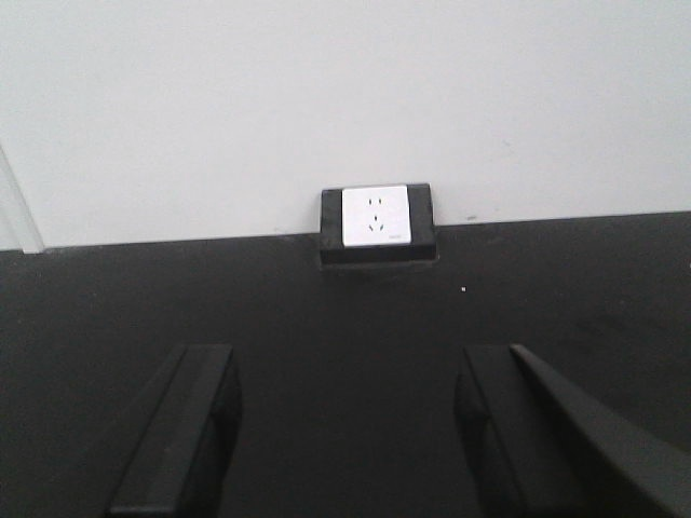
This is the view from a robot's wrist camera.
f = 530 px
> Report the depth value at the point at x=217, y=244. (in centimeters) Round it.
76
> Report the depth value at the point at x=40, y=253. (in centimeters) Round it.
79
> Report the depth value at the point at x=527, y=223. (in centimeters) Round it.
73
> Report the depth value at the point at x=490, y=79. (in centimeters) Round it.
65
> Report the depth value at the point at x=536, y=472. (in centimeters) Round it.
8
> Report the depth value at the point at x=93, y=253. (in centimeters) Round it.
77
